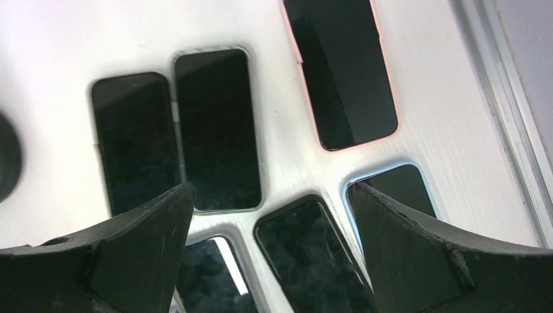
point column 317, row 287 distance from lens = 26.8 centimeters
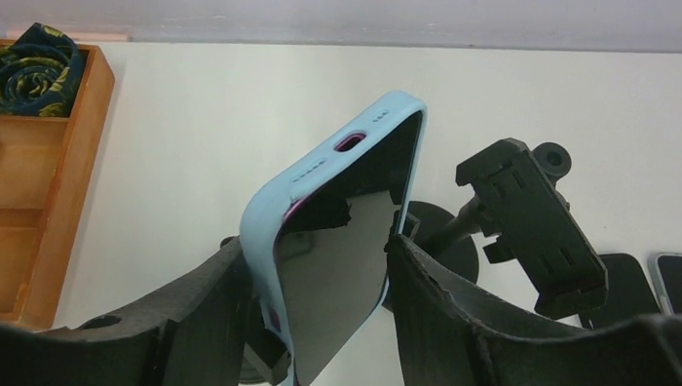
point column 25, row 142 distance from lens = 38.2 centimeters
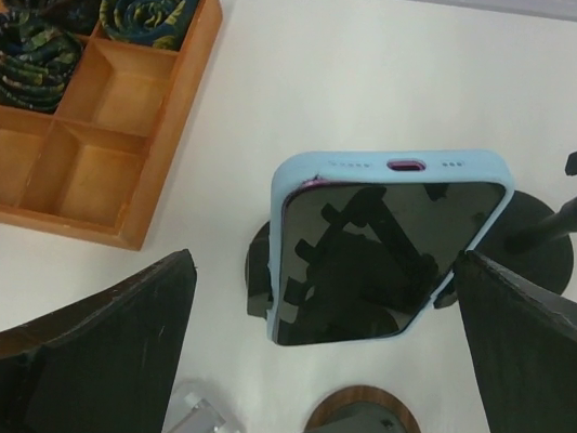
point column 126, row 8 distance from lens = 45.2 centimeters
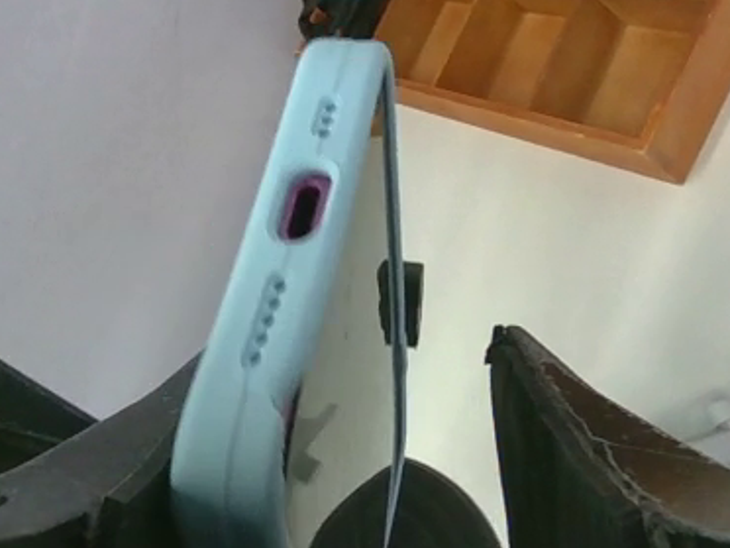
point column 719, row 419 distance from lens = 40.6 centimeters
